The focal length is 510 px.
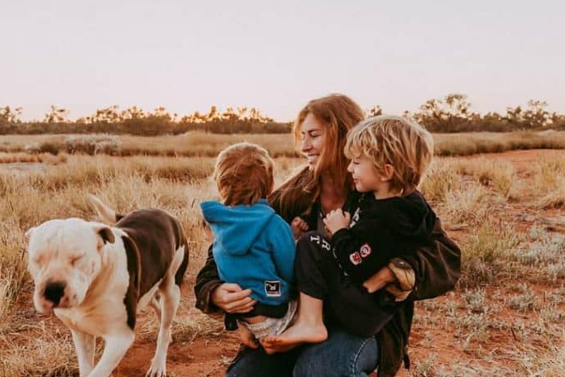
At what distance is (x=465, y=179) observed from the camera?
447 inches

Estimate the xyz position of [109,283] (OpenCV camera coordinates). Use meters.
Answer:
(-0.94, 0.52, 2.79)

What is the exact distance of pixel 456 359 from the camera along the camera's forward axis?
148 inches

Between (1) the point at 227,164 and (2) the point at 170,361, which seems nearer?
(1) the point at 227,164

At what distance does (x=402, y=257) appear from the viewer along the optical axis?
2461 mm

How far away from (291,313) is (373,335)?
435mm

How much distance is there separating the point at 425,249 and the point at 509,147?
2203 centimetres

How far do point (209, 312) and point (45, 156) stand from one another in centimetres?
1474

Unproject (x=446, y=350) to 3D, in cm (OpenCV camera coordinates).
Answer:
(125, 124, 394)

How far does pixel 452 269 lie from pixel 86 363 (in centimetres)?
215

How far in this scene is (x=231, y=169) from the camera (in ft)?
8.83

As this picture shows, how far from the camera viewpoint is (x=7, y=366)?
3276mm

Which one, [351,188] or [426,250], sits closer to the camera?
[426,250]

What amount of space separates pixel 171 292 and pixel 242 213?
57.2 inches

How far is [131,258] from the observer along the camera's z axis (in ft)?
9.95

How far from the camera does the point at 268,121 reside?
4626cm

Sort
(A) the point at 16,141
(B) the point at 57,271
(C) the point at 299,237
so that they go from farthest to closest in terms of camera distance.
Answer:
1. (A) the point at 16,141
2. (C) the point at 299,237
3. (B) the point at 57,271

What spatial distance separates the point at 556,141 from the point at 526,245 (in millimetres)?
20388

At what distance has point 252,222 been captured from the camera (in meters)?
2.61

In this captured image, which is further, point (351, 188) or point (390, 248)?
point (351, 188)

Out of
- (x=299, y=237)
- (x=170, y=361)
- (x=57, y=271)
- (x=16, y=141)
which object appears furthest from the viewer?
(x=16, y=141)

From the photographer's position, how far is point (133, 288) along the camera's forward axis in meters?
2.96

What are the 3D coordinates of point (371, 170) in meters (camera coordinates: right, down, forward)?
(0.44, -0.09, 2.53)
